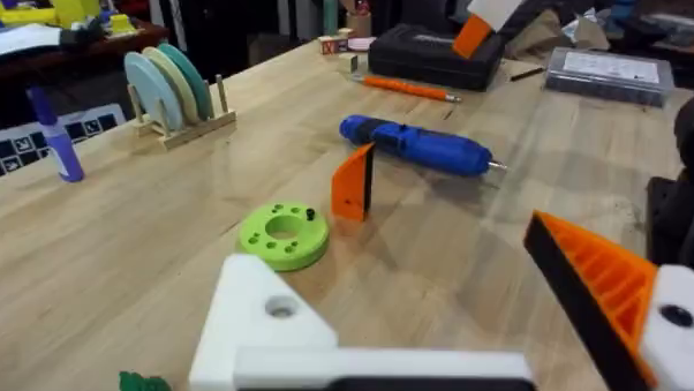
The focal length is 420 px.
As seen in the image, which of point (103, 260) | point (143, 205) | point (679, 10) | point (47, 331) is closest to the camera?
point (47, 331)

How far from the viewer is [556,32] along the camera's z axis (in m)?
1.262

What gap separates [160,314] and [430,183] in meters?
0.333

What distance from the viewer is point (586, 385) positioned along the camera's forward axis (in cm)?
31.1

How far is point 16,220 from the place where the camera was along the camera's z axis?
452mm

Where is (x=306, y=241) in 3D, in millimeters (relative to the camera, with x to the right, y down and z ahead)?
(-39, 44, 401)

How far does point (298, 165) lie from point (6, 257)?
0.325 metres

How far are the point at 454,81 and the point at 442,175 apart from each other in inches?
12.08

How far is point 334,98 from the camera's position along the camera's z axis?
739 millimetres

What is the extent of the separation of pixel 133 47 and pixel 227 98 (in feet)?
3.061

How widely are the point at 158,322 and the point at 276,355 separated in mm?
268

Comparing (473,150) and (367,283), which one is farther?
(473,150)

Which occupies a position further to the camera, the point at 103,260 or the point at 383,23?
the point at 383,23

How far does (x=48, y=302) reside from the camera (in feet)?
1.183

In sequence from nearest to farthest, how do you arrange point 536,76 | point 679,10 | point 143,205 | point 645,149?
point 143,205 → point 645,149 → point 536,76 → point 679,10

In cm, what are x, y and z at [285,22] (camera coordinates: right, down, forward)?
(-37.6, -105.2, 256.5)

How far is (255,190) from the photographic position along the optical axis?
503mm

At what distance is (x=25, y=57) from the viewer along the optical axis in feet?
3.952

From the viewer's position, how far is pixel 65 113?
138.6 cm

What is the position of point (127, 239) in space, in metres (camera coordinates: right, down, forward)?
(-0.228, 0.046, 0.430)

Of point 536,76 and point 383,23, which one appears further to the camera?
point 383,23

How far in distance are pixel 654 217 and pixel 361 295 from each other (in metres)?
0.333

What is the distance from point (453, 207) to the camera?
1.586ft
